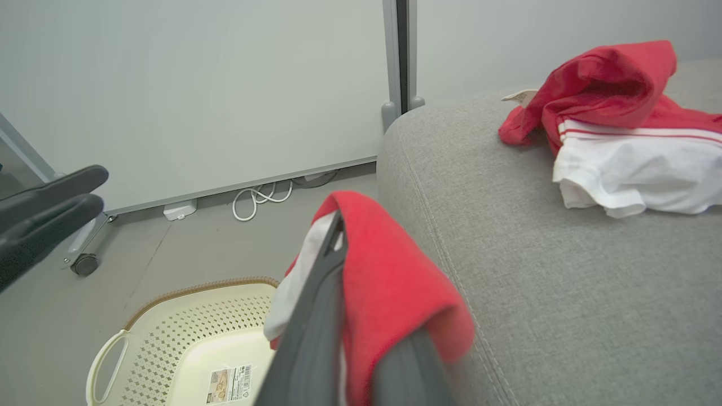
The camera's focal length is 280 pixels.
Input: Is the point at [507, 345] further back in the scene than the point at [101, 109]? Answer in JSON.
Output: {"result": false}
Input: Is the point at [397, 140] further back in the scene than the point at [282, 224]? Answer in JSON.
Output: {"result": false}
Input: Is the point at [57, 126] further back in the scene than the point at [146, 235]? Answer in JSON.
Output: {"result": false}
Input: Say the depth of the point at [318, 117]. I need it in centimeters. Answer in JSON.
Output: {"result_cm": 74.2}
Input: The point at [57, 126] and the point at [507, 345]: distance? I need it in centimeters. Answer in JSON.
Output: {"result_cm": 102.7}
